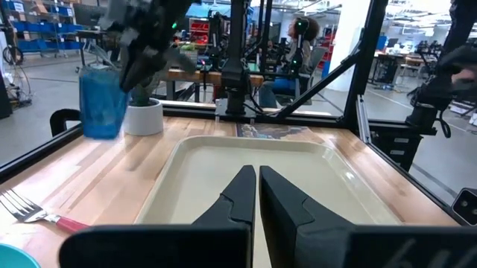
Q1. If you ran np.flipud on the photo, which side would the blue cup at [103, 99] appear on, left or right?
A1. left

Q2. Would the blue cup sit on the left once the photo is rotated through 180 degrees?
A2. no

